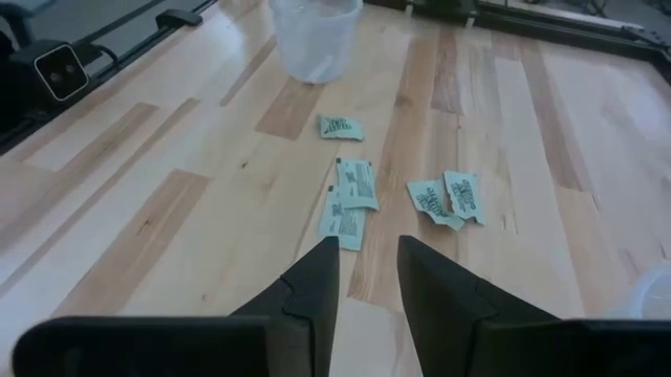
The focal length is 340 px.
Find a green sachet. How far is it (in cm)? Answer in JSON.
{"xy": [343, 221], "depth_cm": 28.3}
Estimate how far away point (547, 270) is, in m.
0.272
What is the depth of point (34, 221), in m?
0.255
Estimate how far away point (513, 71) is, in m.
0.497
